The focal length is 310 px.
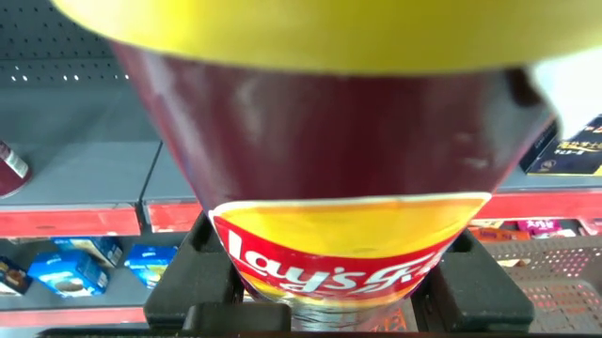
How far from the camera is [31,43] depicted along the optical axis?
0.53 meters

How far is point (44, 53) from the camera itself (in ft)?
1.78

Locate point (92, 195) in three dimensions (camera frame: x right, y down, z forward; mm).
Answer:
(-294, 38, 431)

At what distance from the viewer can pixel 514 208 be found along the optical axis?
42.2cm

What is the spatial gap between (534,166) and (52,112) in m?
0.81

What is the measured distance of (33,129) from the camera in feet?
1.75

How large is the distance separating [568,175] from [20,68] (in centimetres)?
92.3

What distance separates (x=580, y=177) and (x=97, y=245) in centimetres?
95.8

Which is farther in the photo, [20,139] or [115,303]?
[115,303]

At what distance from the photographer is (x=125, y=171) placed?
462 millimetres

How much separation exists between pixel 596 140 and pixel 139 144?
0.65 m

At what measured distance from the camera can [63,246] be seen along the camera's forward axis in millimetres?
706

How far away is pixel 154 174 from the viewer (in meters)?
0.46

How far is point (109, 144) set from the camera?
1.655 ft

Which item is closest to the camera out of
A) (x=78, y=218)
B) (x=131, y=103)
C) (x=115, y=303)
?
(x=78, y=218)

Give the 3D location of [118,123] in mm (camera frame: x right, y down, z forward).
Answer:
(-320, -81, 539)

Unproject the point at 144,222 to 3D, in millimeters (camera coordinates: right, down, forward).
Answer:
(-225, 77, 441)

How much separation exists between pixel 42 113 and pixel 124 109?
0.15 m

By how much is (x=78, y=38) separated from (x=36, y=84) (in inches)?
5.56

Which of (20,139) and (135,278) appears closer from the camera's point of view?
(20,139)

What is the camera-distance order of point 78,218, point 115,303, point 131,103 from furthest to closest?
point 115,303 > point 131,103 > point 78,218

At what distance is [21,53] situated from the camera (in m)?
0.54

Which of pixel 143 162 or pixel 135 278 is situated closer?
pixel 143 162
